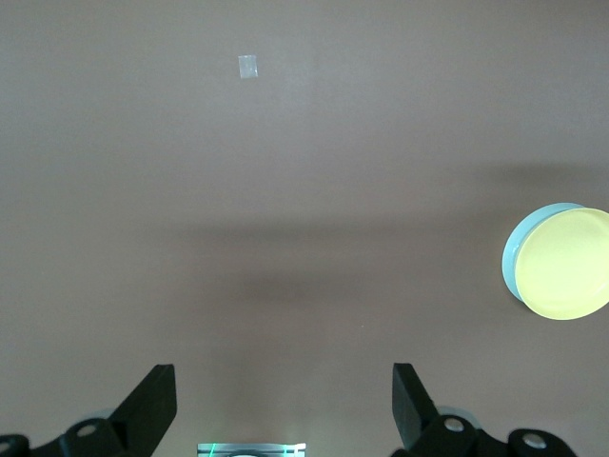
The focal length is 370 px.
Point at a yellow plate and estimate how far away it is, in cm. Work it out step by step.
Pixel: (569, 265)
Edges: (561, 212), (561, 319)
Size in the image = 319 - 212 = 107 px
True size ≈ 18.0 cm
Distance = focal length · true size / size in the image = 370 · 18.0 / 107 = 62.2 cm
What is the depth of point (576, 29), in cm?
52.0
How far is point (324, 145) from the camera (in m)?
0.548
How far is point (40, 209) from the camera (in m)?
0.556
